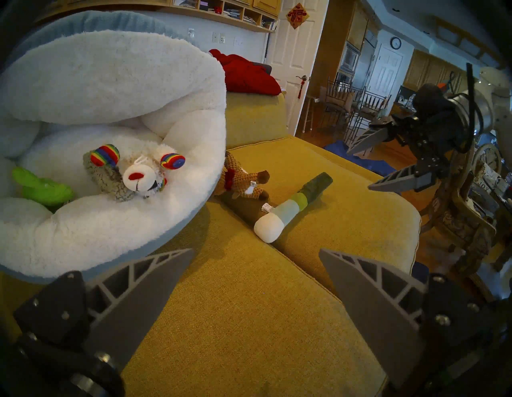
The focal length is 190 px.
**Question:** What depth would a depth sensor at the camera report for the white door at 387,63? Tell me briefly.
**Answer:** Close to 3.703 metres.

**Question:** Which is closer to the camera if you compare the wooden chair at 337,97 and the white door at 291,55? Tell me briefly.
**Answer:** The white door is in front.

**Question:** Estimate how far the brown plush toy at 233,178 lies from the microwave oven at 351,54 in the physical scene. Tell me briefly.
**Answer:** About 4.015 metres.

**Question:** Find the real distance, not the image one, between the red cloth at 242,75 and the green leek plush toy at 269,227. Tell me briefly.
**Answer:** The distance is about 0.641 metres.

